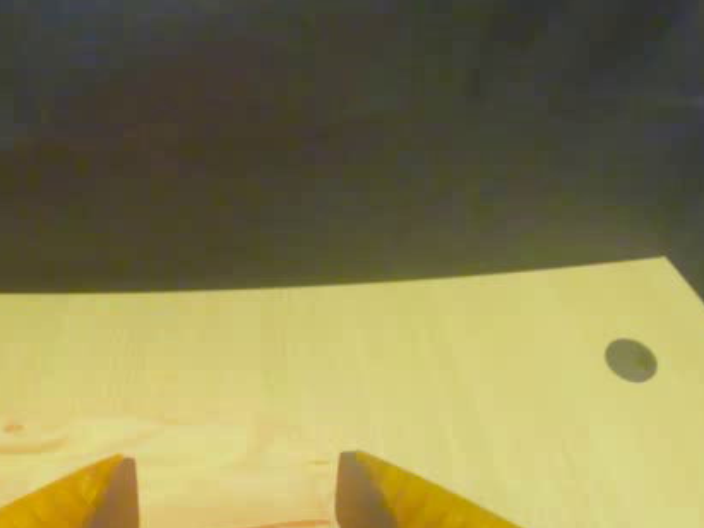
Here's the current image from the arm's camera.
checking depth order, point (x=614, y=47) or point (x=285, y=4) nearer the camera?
Point (x=285, y=4)
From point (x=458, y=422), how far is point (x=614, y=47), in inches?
Approx. 12.7 inches
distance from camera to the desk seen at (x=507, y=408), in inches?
Approx. 11.6 inches
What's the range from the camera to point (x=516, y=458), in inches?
Approx. 10.5 inches
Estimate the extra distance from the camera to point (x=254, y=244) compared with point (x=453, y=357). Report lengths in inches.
Approx. 4.2 inches
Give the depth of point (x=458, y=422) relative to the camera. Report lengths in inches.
Approx. 11.2 inches
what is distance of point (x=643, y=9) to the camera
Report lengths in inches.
Approx. 13.4 inches
